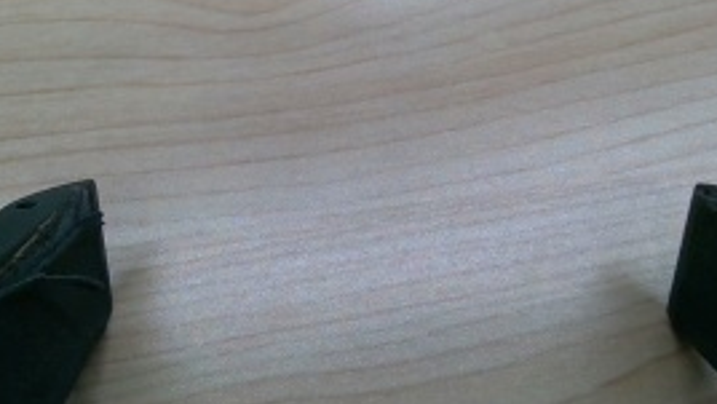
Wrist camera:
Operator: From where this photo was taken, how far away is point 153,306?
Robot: Roughly 0.096 meters.
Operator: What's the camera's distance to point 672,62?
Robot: 0.119 meters.
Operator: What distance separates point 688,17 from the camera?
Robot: 0.124 meters or so.
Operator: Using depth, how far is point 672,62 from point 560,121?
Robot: About 0.028 meters, straight-line.
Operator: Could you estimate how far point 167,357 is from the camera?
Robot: Estimated at 0.092 meters.
